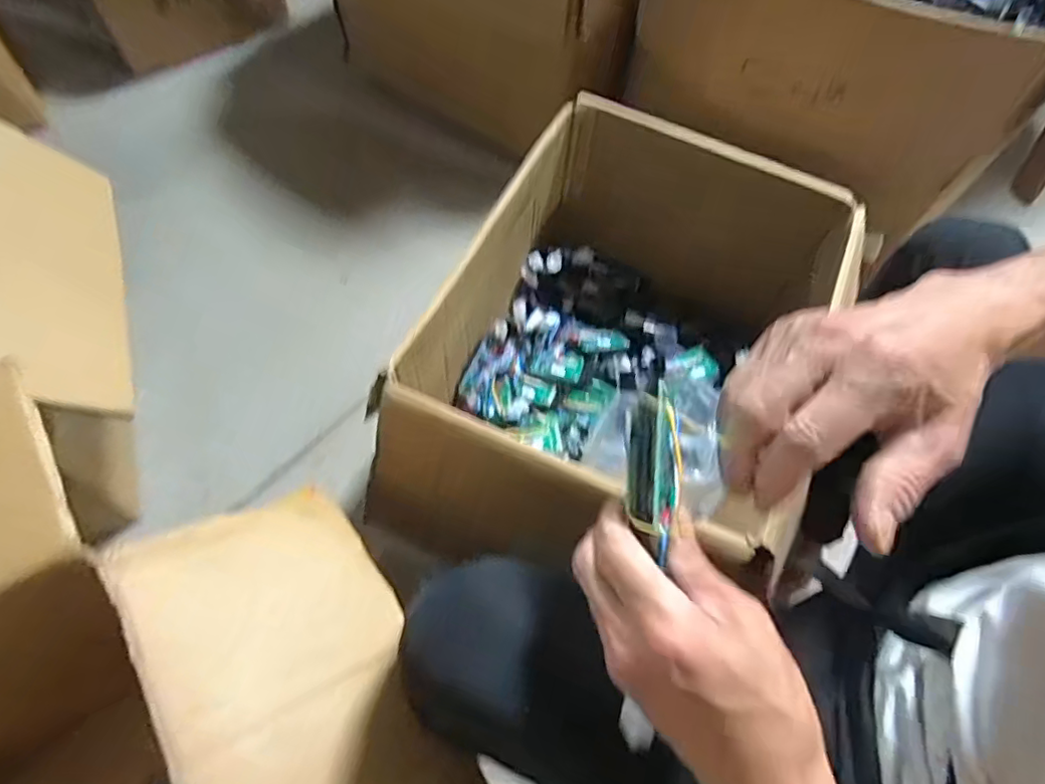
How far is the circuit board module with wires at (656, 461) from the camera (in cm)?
28.8
